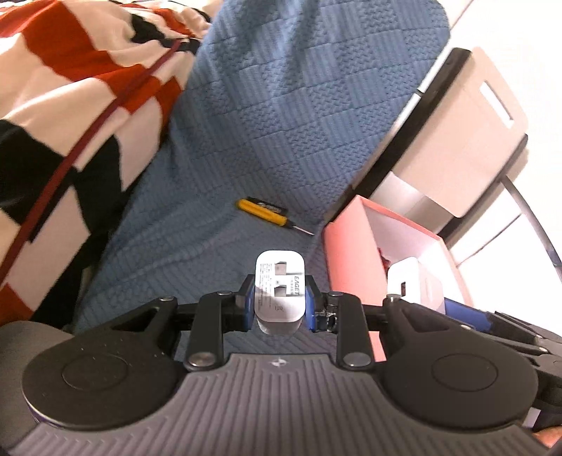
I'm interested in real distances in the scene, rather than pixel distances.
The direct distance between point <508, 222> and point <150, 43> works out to 930 mm.
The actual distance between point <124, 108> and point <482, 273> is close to 891 mm.
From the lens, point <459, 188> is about 545 mm away.
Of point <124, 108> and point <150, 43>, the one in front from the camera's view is point <124, 108>.
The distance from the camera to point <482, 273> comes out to 609 mm.
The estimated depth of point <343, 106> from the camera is 422 mm.
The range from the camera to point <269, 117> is 431 mm.
